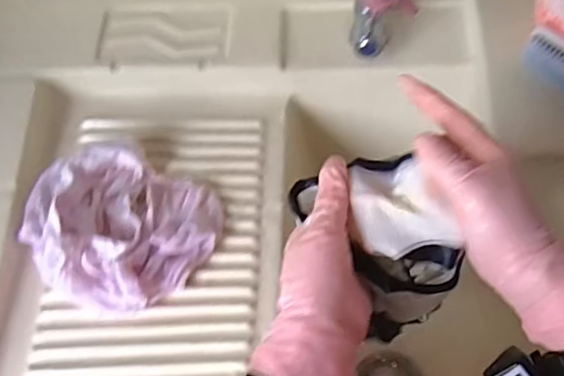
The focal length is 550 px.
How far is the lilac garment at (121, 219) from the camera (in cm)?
49.6
